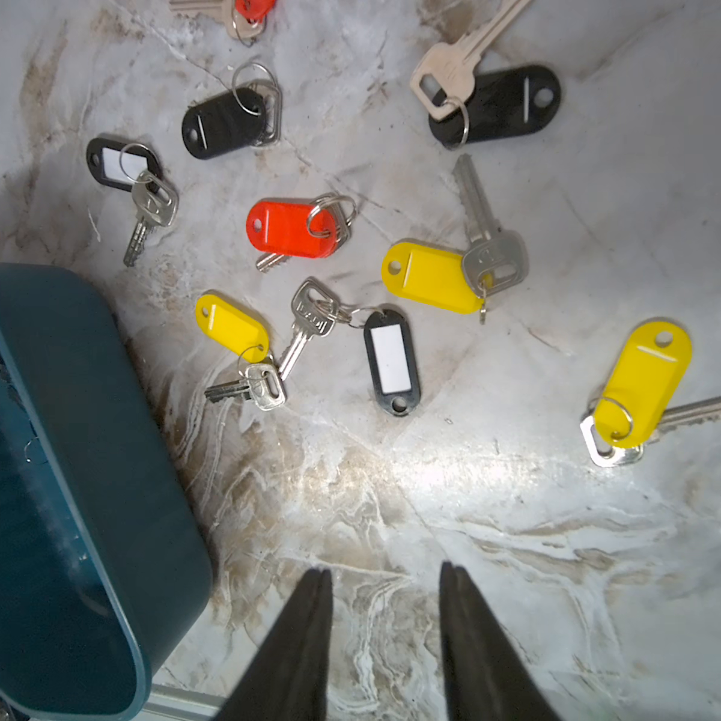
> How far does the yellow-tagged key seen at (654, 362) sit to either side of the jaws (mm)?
Right 101 mm
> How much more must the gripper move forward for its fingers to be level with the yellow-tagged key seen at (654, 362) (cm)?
Roughly 7.7 cm
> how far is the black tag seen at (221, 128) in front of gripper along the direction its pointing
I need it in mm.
Roughly 152 mm
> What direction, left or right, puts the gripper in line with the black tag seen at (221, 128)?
Left
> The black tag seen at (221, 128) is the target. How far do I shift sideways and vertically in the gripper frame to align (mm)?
Left 80 mm; up 93 mm
